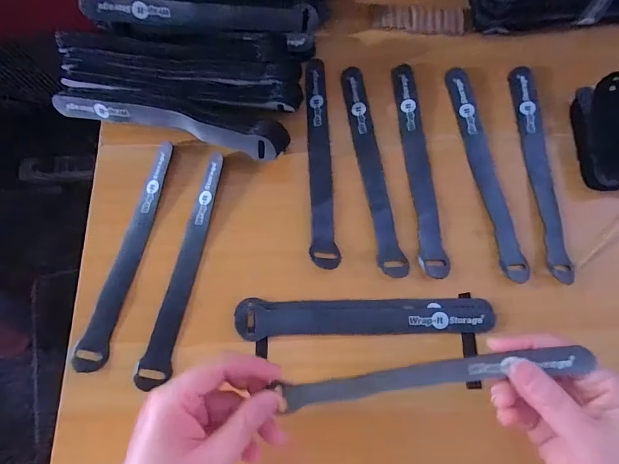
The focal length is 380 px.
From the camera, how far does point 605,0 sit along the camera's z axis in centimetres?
35.9

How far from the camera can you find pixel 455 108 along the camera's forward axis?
14.08 inches

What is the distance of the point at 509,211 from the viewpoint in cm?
32.2

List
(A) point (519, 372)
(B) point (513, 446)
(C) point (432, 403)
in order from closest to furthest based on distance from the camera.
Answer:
(A) point (519, 372)
(B) point (513, 446)
(C) point (432, 403)

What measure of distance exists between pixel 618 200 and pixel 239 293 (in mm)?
344

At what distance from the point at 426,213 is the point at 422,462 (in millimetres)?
197

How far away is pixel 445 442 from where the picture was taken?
0.284 meters

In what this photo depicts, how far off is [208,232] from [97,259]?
0.099 m

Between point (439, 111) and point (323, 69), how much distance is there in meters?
0.118

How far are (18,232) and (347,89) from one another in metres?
0.875

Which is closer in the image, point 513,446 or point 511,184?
point 513,446

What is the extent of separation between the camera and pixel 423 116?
1.162ft

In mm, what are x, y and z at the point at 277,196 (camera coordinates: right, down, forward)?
(-29, -32, 339)

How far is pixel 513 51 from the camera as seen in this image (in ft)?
1.230

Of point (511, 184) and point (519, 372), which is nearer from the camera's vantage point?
point (519, 372)

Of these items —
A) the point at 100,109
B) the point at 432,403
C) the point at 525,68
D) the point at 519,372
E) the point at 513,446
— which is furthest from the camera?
the point at 525,68

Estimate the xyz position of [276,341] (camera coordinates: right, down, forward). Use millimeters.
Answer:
(-27, 88, 302)

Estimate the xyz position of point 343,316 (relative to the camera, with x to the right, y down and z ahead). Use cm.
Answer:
(2.7, 6.8, 30.1)

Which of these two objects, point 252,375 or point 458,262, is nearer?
point 252,375

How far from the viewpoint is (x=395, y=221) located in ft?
1.057

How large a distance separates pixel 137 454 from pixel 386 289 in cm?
19.9

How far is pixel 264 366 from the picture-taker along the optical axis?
244 millimetres

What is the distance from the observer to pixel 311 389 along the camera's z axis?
246mm
